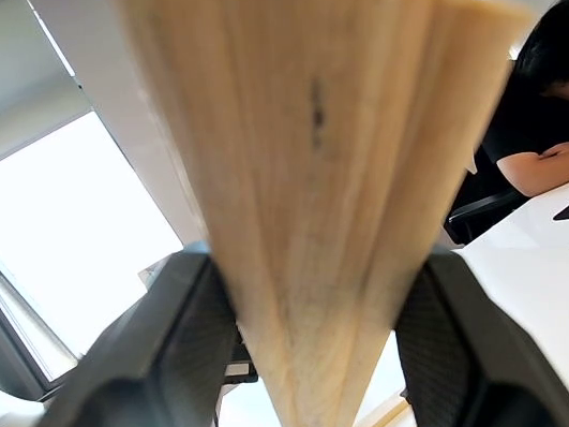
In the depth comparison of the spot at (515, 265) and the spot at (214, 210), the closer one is the spot at (214, 210).
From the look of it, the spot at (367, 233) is 6 cm from the camera.
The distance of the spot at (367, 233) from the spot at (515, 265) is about 65 cm.
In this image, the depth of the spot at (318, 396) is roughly 11 cm.
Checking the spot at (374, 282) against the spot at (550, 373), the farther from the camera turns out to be the spot at (374, 282).
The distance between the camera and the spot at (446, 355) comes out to 6 cm.
